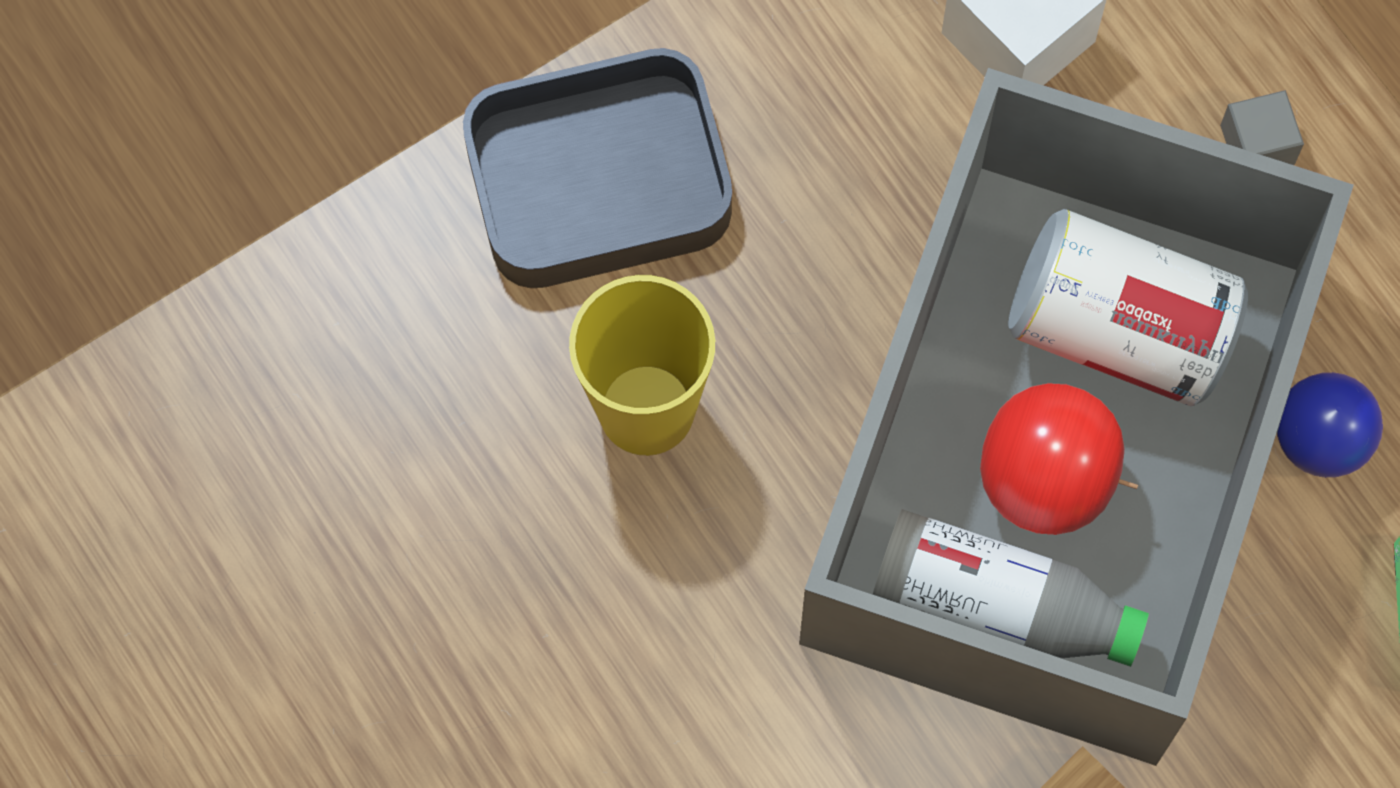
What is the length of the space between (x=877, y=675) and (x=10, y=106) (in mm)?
1121

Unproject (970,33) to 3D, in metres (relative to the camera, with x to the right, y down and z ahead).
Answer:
(0.151, -0.201, 1.848)

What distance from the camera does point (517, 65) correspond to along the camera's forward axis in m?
2.622

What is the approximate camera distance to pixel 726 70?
187.9 cm

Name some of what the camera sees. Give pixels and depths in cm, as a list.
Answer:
- bottle (1004, 592): 173.0 cm
- block (1264, 127): 183.1 cm

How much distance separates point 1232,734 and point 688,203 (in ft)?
1.370

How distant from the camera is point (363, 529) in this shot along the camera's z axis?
1.798 m

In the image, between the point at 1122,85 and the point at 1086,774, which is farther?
the point at 1122,85

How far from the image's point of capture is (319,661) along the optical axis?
1776 mm

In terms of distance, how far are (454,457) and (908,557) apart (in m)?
0.259

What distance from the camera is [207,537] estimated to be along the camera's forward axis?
5.897 feet

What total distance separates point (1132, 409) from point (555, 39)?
3.062 ft

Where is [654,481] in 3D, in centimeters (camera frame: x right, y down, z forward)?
(-2.5, 4.8, 180.6)

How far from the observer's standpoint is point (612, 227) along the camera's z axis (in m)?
1.847

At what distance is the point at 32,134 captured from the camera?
2606 millimetres

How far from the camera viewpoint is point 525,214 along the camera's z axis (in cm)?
185.0

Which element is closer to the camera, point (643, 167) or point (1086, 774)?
point (1086, 774)
